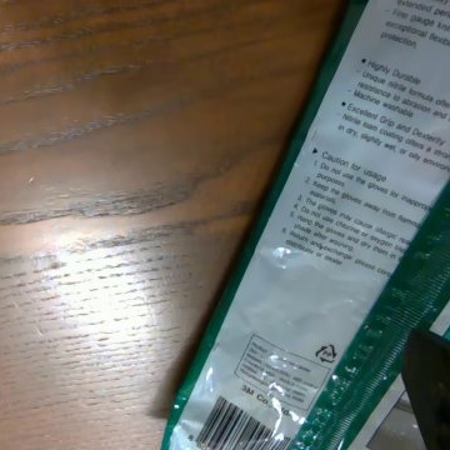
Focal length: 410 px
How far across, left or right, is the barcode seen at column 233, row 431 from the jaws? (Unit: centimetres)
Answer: Close to 2.0cm right.
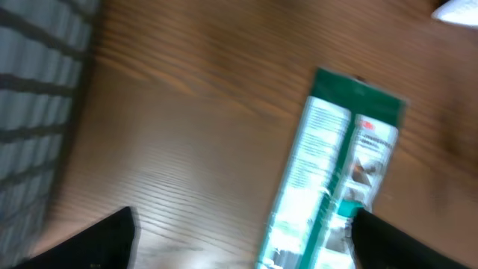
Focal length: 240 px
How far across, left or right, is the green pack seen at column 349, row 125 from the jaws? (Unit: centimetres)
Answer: Close to 13.8cm right.
